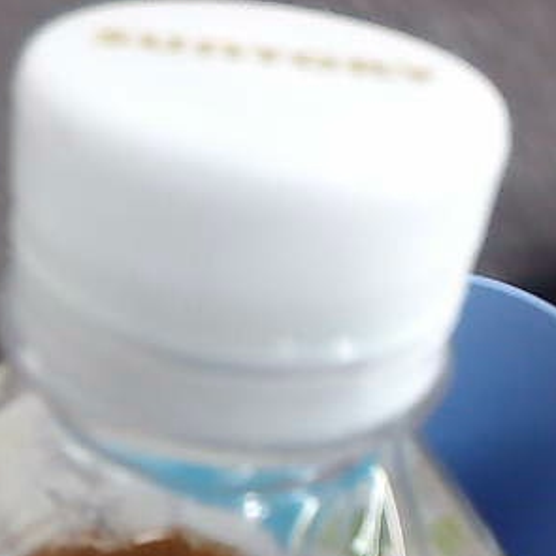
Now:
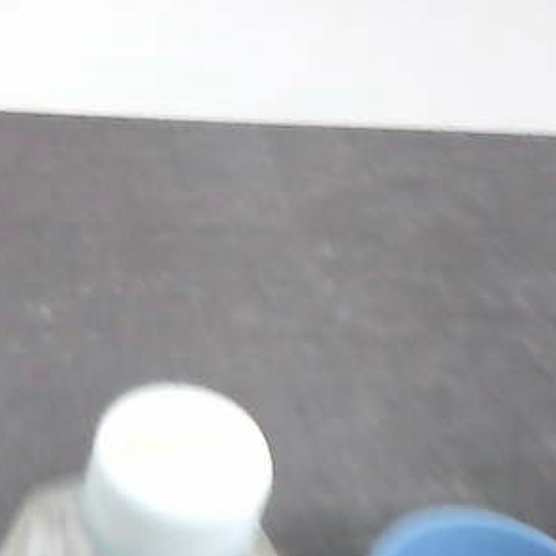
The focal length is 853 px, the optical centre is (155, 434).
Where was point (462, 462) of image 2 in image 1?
hidden
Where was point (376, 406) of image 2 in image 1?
hidden
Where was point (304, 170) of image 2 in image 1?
out of view
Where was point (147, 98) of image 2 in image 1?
out of view
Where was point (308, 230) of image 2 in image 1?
out of view
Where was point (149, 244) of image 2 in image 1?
out of view
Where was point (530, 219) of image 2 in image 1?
out of view
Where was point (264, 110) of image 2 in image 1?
out of view
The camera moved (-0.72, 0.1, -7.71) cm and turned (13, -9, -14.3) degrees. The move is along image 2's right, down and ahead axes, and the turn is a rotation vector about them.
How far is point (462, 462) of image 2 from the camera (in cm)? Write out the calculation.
Match in image 1: hidden, so can't triangulate
Depth ≈ 45.6 cm
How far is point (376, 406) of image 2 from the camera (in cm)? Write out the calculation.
Match in image 1: hidden, so can't triangulate
Depth ≈ 47.6 cm
